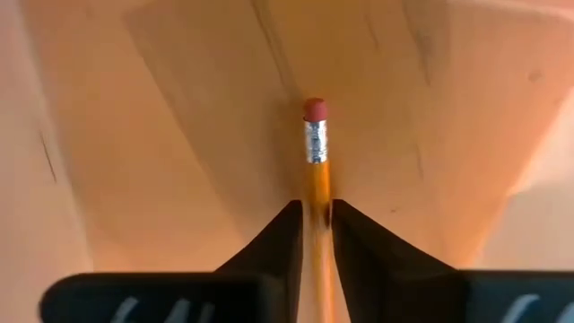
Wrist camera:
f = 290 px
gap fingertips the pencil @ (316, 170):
2 cm.
